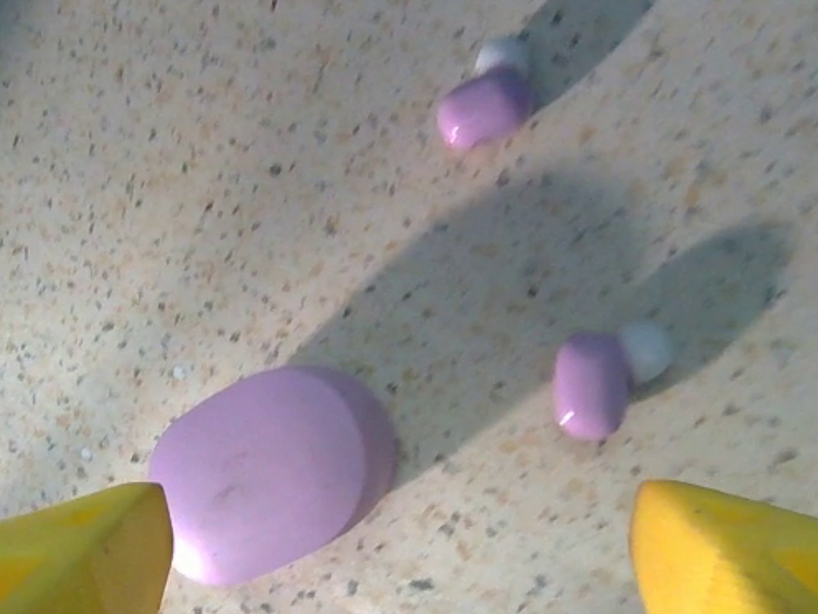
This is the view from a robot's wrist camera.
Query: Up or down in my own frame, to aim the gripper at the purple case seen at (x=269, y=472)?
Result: down
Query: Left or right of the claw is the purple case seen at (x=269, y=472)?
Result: left
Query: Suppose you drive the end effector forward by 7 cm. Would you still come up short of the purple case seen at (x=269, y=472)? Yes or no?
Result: no
